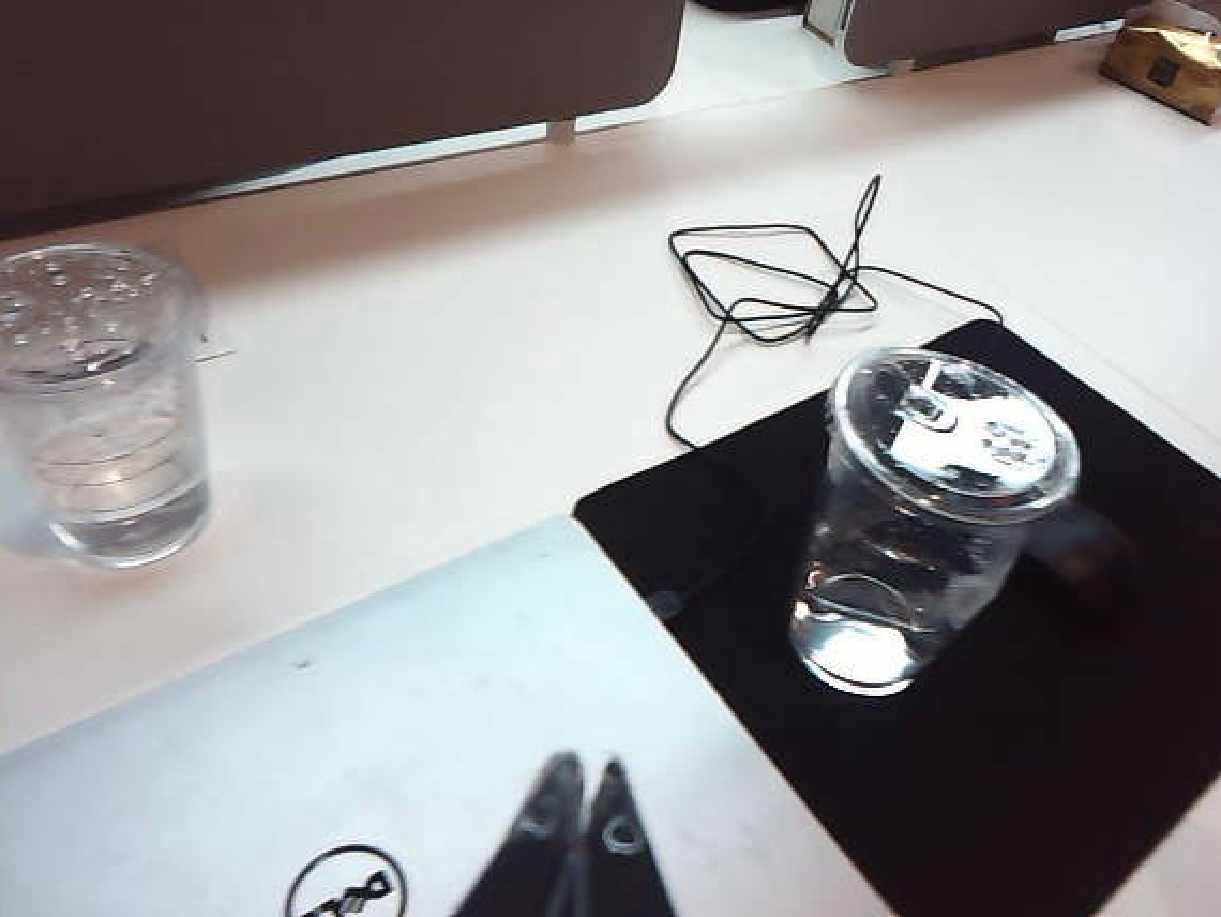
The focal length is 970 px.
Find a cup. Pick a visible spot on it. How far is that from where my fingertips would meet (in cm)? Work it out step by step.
Where the fingertips would meet: at (589, 795), depth ≈ 9.5 cm
Cup: at (93, 328), depth ≈ 37.9 cm
Ahead = object depth - fingertip depth = 37.9 - 9.5 = 28.4 cm
Right of the fingertips ≈ -22.0 cm
Down from the fingertips ≈ -6.8 cm
Total distance = sqrt(ahead^2 + right^2 + down^2) = sqrt(28.4^2 + (-22.0)^2 + (-6.8)^2) = 36.6 cm
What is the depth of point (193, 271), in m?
0.604
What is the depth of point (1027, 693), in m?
0.463
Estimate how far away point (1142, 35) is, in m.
1.044
